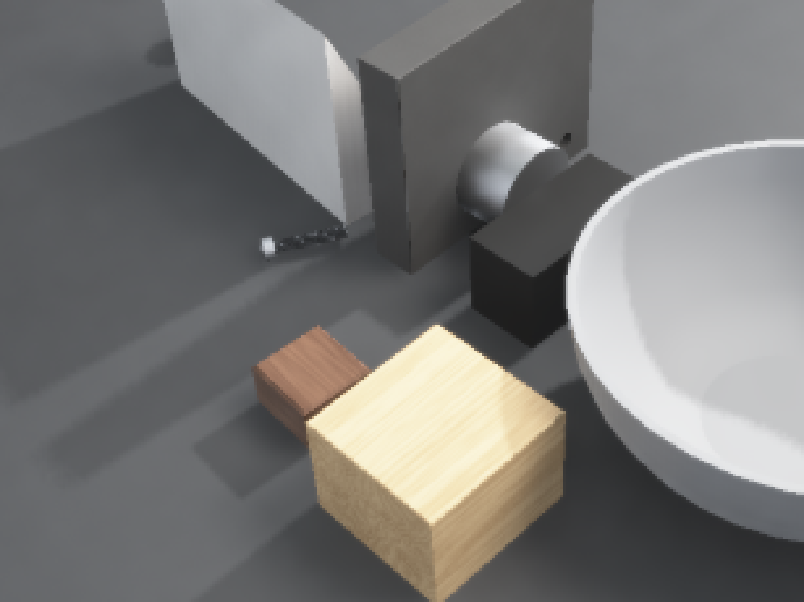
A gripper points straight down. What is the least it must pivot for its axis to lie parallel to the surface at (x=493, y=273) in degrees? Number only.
0
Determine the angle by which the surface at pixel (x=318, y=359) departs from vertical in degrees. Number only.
90
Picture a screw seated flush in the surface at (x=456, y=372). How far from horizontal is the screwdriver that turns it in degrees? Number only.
90
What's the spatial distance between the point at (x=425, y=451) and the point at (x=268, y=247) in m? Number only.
0.16
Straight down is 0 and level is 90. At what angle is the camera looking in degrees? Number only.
45
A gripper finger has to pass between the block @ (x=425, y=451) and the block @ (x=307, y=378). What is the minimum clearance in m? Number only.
0.02
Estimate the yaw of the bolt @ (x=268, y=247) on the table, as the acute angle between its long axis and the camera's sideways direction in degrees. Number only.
14
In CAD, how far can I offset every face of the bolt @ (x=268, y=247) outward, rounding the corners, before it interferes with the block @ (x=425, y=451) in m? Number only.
0.10
